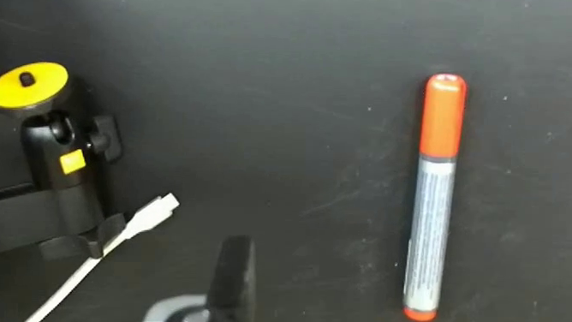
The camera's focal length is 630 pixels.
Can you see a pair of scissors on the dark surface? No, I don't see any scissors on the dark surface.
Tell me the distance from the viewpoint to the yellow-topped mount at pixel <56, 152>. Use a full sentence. The range from the camera to the yellow-topped mount at pixel <56, 152> is 0.290 meters.
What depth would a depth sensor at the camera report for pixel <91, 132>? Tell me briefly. The scene depth at pixel <91, 132> is 0.313 meters.
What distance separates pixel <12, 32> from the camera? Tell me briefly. The distance between the lens and pixel <12, 32> is 0.311 meters.
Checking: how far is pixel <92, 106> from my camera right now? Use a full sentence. Relative to the camera, pixel <92, 106> sits at a depth of 0.320 meters.
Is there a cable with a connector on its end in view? Yes, a white cable with a connector on its end is in view.
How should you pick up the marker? Close your gripper across the narrow width of its barrel near the middle, using gentle force so it doesn't roll or slip.
